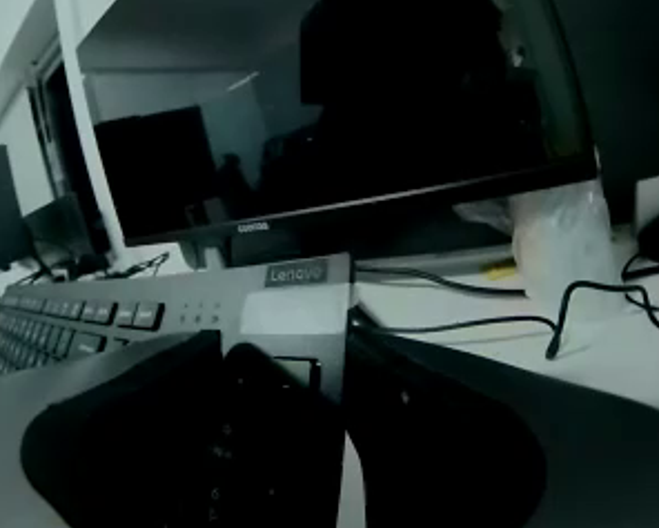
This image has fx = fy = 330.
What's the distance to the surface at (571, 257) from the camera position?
Approximately 23.5 centimeters.
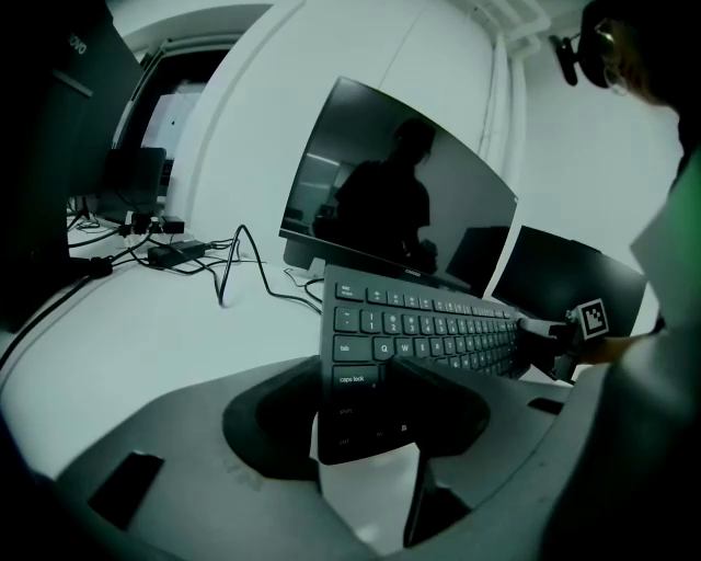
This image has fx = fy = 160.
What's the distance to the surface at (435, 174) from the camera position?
Approximately 31.3 centimeters.
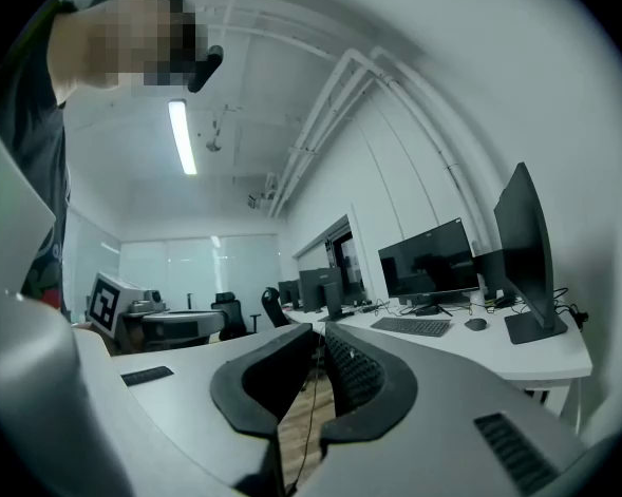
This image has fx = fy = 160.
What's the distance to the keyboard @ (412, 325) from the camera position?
Approximately 65.1 centimeters.
